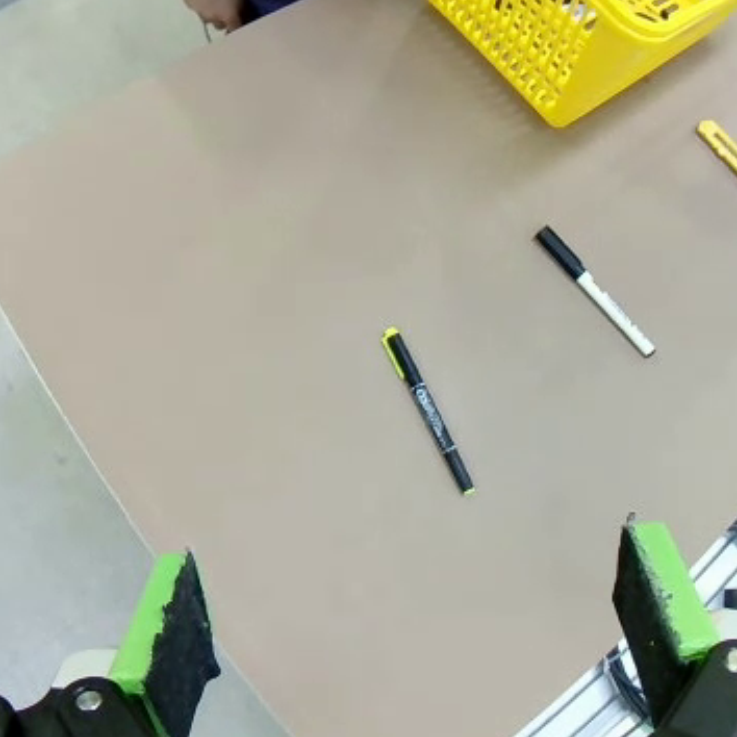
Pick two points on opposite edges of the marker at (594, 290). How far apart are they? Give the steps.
Physical size ≈ 13.9 cm
Edge pixels: (540, 230), (653, 354)
Size in the image = √((653 − 540)² + (354 − 230)²) = 168 px
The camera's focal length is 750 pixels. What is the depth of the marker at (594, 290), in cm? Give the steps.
Depth = focal length × physical size / size in the image = 750 × 13.9 / 168 = 62.1 cm
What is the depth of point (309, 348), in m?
0.55
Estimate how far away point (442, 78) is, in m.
0.65
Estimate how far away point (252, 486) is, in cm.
51.5
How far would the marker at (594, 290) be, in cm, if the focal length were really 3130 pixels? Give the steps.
Depth = focal length × physical size / size in the image = 3130 × 13.9 / 168 = 259.0 cm
